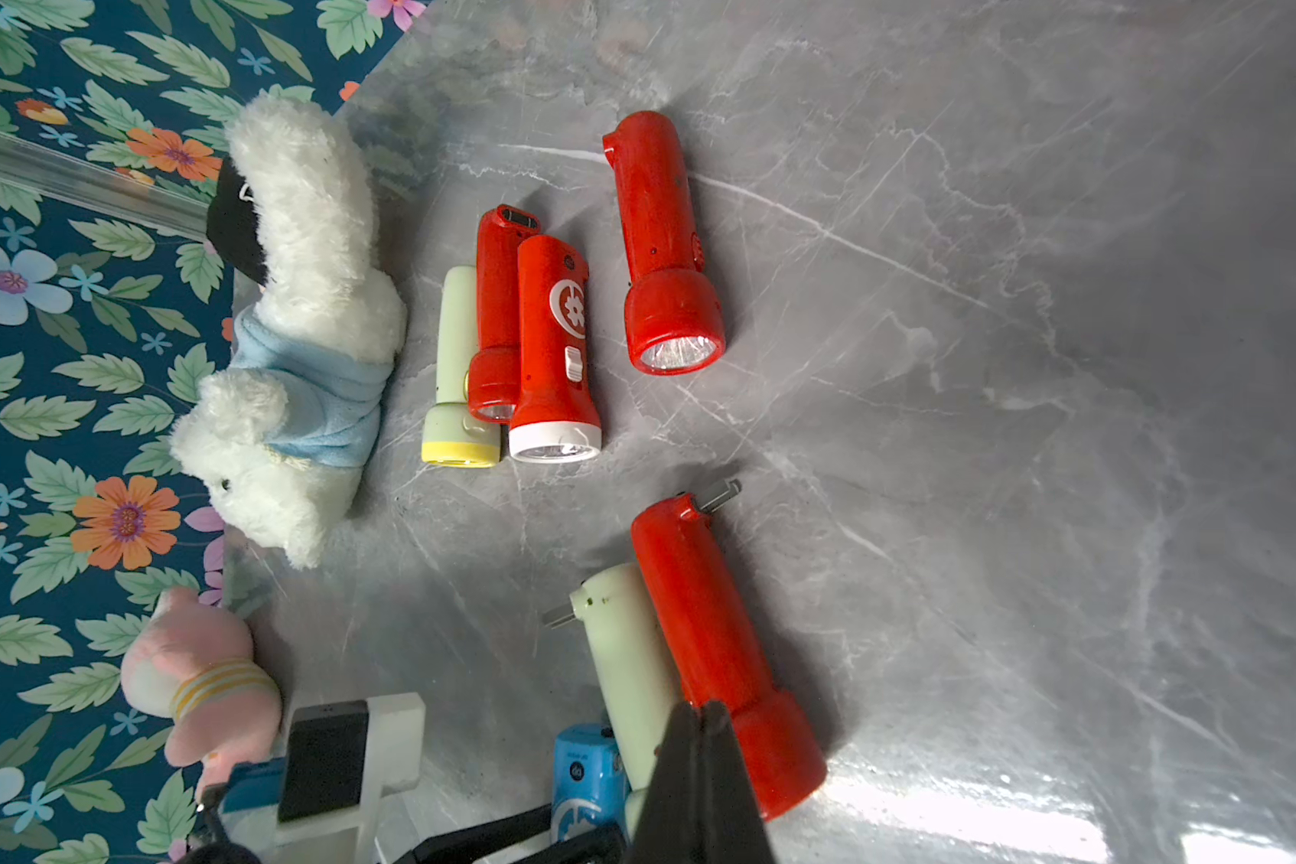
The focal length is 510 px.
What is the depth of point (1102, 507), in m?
0.168
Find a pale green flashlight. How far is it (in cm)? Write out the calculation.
Position in the image: (460, 441)
Edge pixels: (460, 266), (460, 467)
Span in pixels = 467 - 266 = 201 px
Physical span ~ 12.3 cm
Depth = focal length * physical span / span in pixels = 510 * 12.3 / 201 = 31.2 cm
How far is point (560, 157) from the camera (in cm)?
33.7
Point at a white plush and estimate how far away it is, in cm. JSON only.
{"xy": [333, 304], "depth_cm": 35.4}
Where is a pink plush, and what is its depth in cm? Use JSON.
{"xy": [195, 681], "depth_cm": 46.3}
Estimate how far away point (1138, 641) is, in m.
0.160
